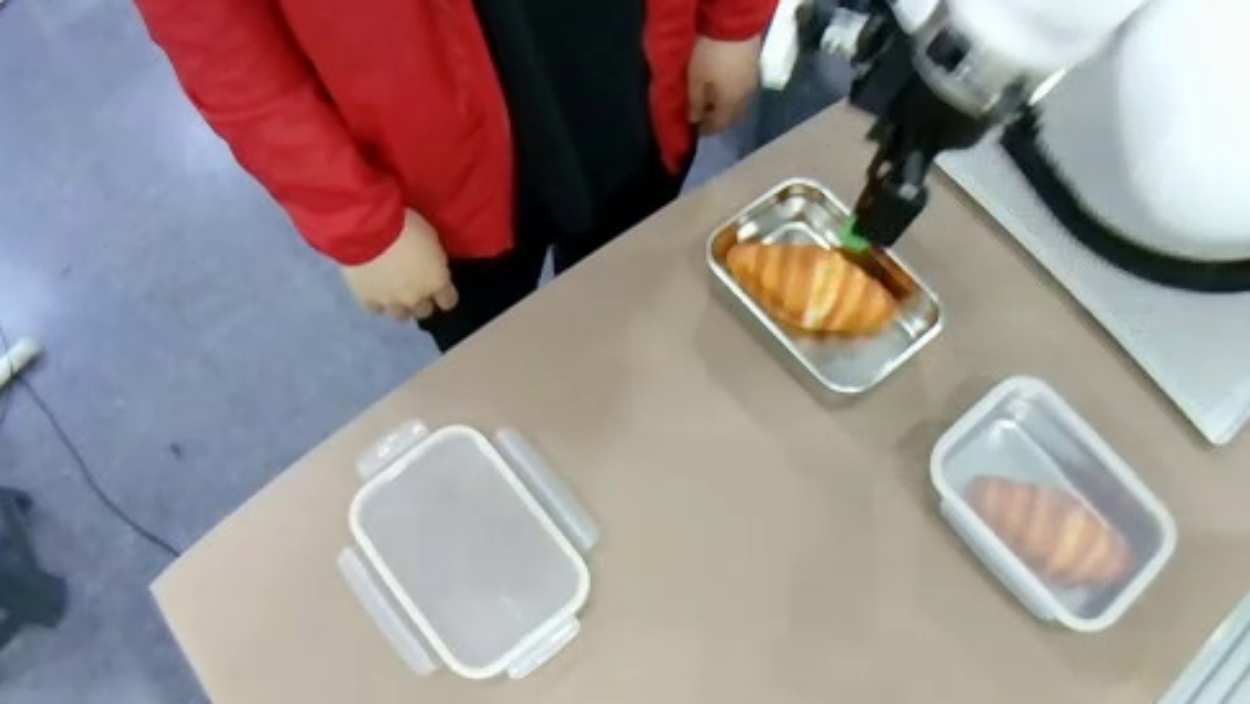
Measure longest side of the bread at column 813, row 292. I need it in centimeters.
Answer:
12.3
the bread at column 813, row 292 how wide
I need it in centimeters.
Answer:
7.3
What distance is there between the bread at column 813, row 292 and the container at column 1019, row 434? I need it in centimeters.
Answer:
21.0
